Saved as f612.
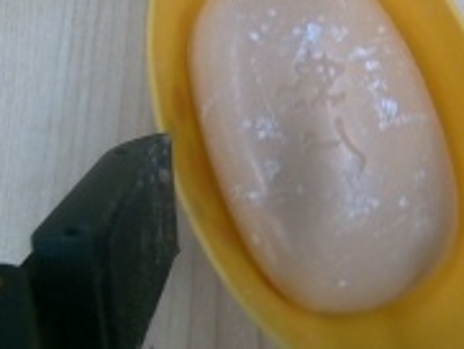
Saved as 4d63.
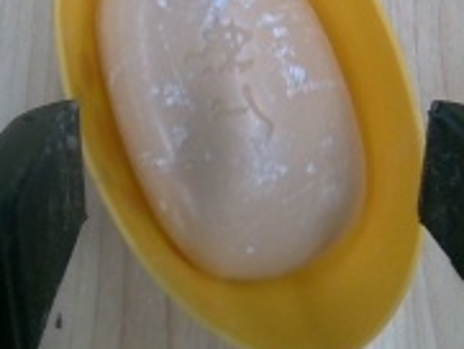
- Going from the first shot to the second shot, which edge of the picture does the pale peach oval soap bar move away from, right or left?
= right
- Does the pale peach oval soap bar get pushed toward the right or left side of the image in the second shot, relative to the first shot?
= left
